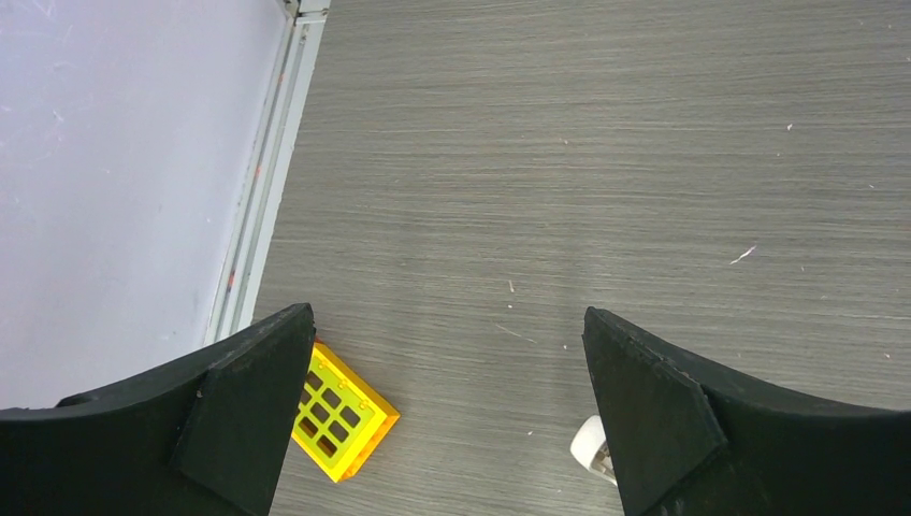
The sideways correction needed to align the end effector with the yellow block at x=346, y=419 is 82mm left.
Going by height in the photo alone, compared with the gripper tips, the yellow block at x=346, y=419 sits lower.
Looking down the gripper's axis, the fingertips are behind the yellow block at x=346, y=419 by 55mm.
